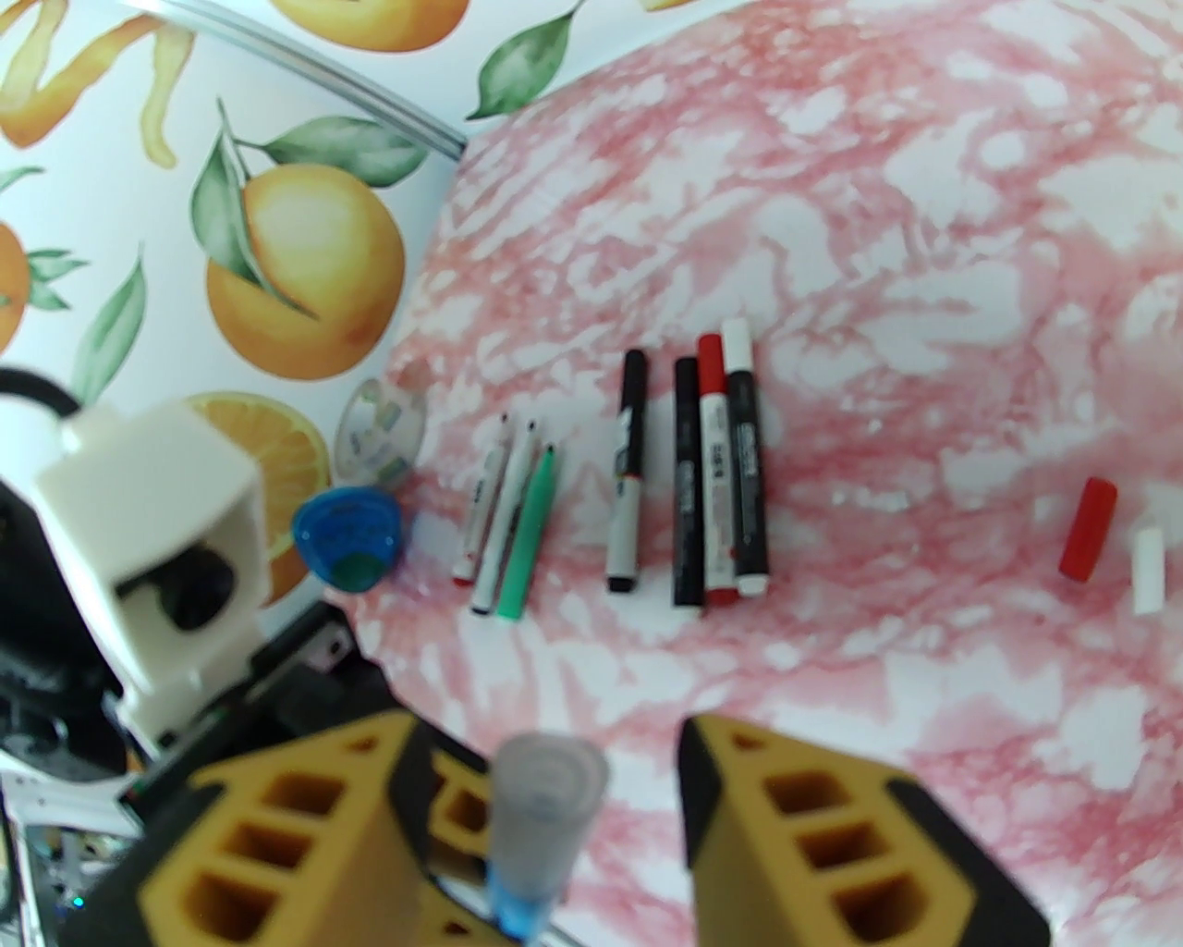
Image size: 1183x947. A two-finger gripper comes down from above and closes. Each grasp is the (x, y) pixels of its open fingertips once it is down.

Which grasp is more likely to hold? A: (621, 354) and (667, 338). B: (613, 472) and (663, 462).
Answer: B

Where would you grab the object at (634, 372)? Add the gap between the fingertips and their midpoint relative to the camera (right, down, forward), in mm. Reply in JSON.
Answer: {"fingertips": [[603, 483], [675, 459]], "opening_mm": 53, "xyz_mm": [47, 14, 351]}

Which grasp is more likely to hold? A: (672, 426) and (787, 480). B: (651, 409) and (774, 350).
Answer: A

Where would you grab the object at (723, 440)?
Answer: [[672, 469], [785, 438]]

